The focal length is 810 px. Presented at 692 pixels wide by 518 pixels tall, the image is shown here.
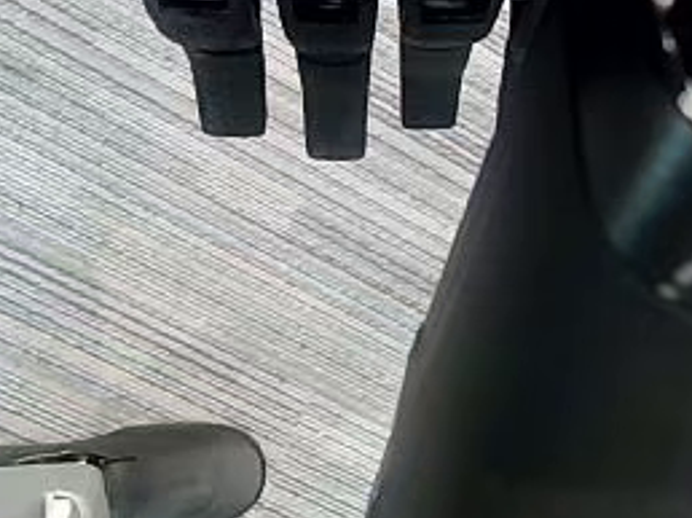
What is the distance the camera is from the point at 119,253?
573 mm

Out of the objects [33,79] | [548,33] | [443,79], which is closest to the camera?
[548,33]

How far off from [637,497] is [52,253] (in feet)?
1.790

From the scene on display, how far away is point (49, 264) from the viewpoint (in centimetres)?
56.5

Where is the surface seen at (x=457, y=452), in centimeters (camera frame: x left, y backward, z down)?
(-1.0, -7.7, 1.7)

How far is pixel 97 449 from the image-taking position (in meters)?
0.520

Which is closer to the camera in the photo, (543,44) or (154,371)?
(543,44)

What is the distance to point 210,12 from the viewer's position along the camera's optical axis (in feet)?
0.370

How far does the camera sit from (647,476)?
2.57 inches

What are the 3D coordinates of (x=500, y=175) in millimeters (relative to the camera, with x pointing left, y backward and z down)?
(-13, -69, -7)

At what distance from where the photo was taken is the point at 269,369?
589 millimetres

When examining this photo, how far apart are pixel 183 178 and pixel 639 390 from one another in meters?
0.542

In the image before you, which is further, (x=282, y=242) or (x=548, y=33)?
(x=282, y=242)

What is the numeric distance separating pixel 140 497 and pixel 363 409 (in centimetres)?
16.5

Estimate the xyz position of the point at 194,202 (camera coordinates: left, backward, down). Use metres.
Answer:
(0.107, -0.583, -0.041)

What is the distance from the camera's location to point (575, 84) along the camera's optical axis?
2.33 inches

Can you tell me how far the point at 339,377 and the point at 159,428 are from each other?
12.4 cm

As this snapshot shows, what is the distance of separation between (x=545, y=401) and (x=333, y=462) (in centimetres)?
54.5

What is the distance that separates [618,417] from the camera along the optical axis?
64 mm

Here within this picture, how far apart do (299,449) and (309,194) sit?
0.584 feet

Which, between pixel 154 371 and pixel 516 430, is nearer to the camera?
pixel 516 430

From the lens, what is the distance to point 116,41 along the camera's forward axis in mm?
575

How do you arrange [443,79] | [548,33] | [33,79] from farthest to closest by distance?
[33,79]
[443,79]
[548,33]
